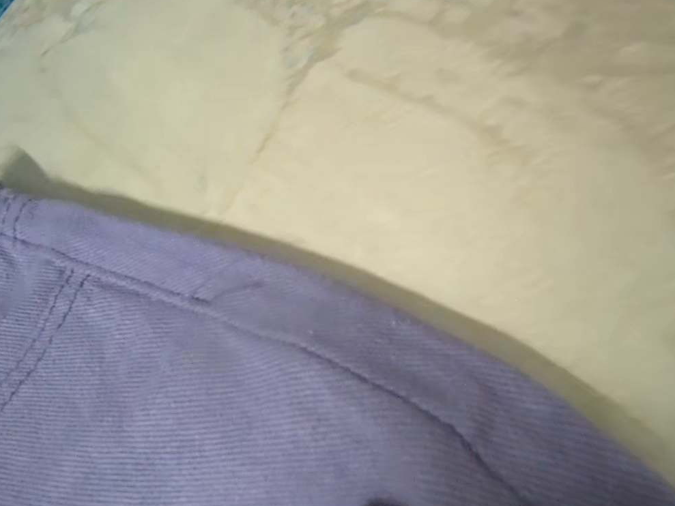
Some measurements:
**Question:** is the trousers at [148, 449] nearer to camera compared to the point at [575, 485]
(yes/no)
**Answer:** no

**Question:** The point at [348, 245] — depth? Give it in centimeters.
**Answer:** Looks like 13.6 cm.

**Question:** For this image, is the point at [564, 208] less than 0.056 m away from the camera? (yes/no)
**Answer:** no

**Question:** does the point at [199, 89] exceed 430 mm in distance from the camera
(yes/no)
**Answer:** no

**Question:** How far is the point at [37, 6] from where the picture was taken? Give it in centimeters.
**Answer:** Estimated at 29.6 cm.

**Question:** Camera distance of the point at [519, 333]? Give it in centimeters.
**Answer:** The point at [519, 333] sits about 10.6 cm away.

